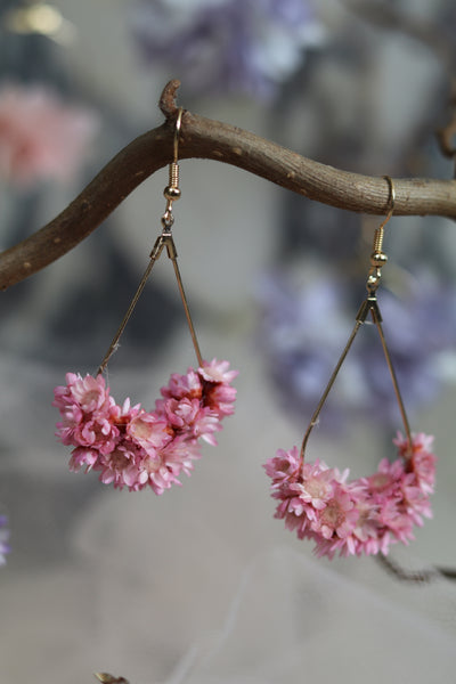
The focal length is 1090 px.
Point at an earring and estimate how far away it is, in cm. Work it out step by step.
Position in the image: (135, 426)
Edges: (128, 488), (179, 112)
Size in pixels = √((179 - 128)² + (488 - 112)²) = 379 px
Real size ≈ 6.1 cm
Distance from the camera = focal length · real size / size in pixels = 1090 · 6.1 / 379 = 17.5 cm
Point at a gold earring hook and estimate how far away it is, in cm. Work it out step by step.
Position in the image: (172, 177)
Edges: (167, 229), (180, 107)
Size in pixels = √((180 - 167)² + (229 - 107)²) = 123 px
Real size ≈ 2.0 cm
Distance from the camera = focal length · real size / size in pixels = 1090 · 2.0 / 123 = 17.7 cm
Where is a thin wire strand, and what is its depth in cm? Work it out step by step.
Position in the image: (330, 387)
Edges: (301, 457), (359, 320)
Size in pixels = √((359 - 301)² + (457 - 320)²) = 149 px
Real size ≈ 2.5 cm
Distance from the camera = focal length · real size / size in pixels = 1090 · 2.5 / 149 = 18.3 cm
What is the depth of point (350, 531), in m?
0.182
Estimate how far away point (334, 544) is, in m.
0.182
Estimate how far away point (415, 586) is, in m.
0.227
